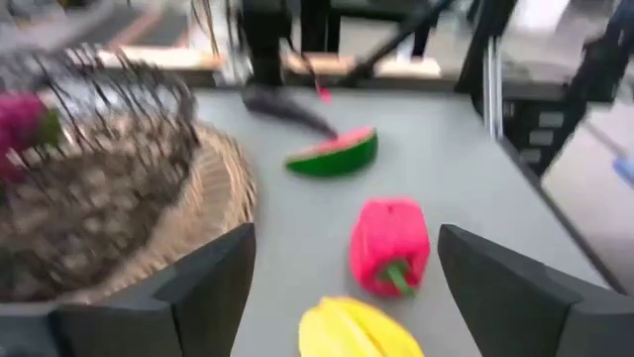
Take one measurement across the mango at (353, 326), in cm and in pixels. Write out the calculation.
True span ≈ 7.2 cm
Edge pixels: (299, 326), (401, 326)
Span in the image = 401 - 299 = 102 px
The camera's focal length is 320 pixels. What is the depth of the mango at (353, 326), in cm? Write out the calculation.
Depth = focal length * true span / span in the image = 320 * 7.2 / 102 = 22.6 cm
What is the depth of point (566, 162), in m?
1.801
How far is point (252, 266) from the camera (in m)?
0.102
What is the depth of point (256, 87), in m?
0.537
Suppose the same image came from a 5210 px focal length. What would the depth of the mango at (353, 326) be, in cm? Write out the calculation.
Depth = focal length * true span / span in the image = 5210 * 7.2 / 102 = 367.8 cm
